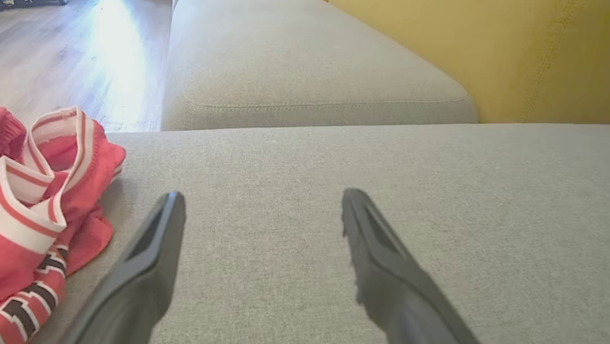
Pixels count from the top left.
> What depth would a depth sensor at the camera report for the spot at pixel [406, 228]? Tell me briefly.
The depth is 32.1 centimeters.
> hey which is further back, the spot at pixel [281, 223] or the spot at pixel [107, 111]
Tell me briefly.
The spot at pixel [107, 111] is further away.
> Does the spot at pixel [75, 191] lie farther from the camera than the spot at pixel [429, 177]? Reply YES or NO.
NO
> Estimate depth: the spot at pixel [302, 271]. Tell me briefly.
Approximately 27.2 centimeters.
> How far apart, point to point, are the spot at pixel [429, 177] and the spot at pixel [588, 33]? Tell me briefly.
Estimated: 47.4 centimeters.
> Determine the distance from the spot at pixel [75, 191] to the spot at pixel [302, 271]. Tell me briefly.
I get 17.0 centimeters.
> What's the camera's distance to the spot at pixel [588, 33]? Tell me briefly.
Depth: 65.4 centimeters.
